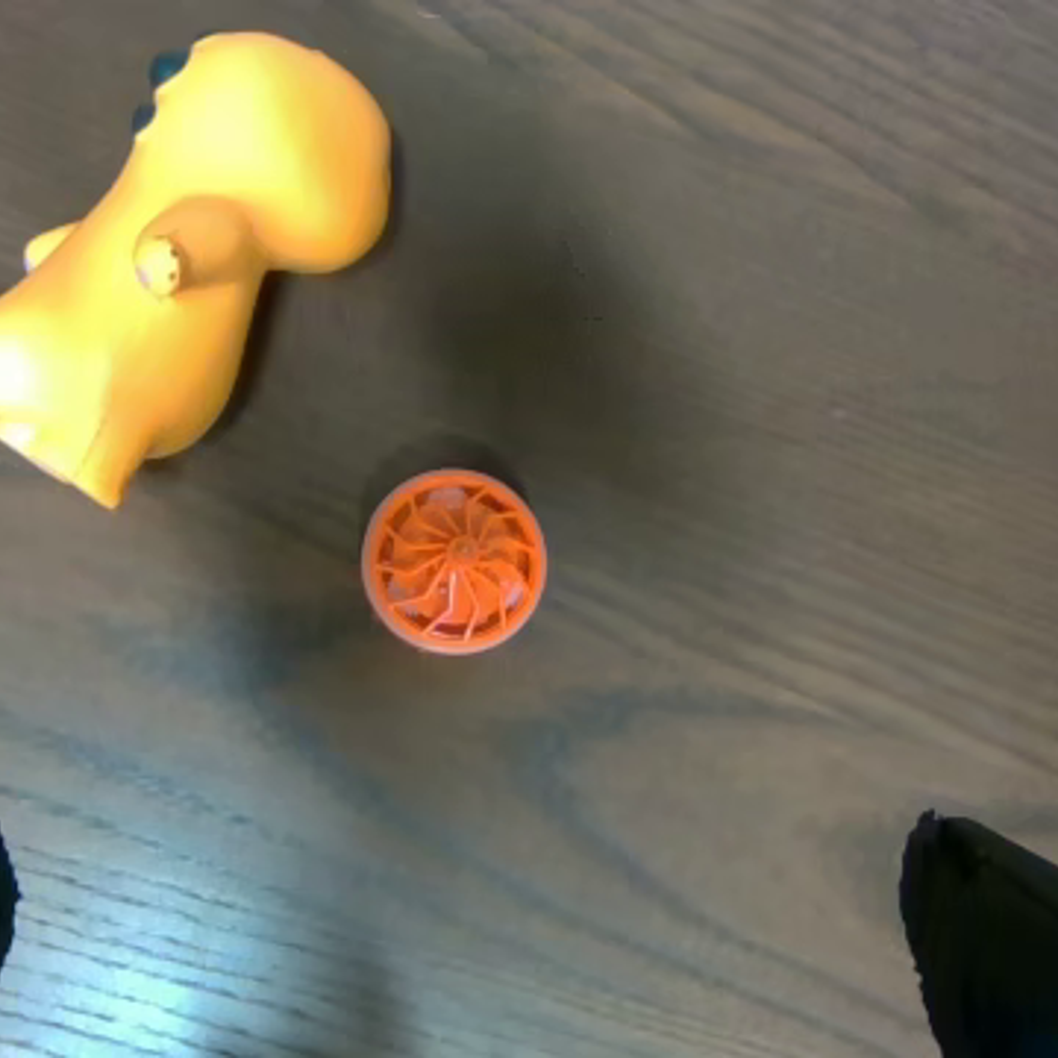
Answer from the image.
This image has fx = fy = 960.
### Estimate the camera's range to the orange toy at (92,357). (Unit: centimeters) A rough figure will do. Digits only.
22

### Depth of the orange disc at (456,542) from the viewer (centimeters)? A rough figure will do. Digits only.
26

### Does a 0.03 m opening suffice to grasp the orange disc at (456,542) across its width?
no

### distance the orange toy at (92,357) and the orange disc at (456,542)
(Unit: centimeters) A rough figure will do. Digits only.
10

